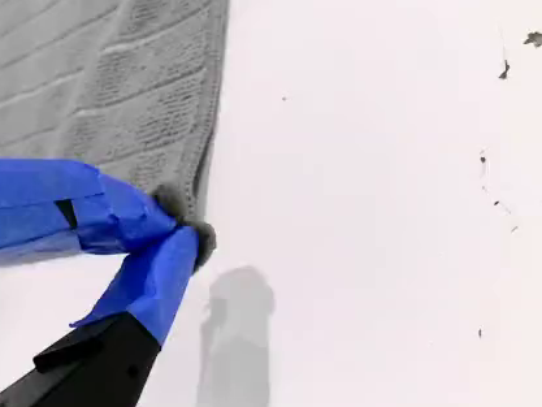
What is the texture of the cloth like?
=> It has a knitted texture with raised lines running across it.
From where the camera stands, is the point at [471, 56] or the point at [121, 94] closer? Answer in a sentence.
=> Looking at the point at [471, 56] and the point at [121, 94], the camera sits closer to the point at [471, 56].
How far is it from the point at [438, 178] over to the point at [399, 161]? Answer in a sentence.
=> Taking depth into account, the point at [438, 178] and the point at [399, 161] are 1.1 cm apart.
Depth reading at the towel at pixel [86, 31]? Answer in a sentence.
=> The towel at pixel [86, 31] sits 26.3 cm from the camera.
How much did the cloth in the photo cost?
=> I can't tell the cloth's price from a photo.
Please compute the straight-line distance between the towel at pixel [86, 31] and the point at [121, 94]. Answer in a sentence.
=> Taking depth into account, the towel at pixel [86, 31] and the point at [121, 94] are 6.0 cm apart.
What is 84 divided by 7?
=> 12
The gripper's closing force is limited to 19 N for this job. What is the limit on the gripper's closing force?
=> 19 N
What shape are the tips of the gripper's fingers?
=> The fingertips are rounded.
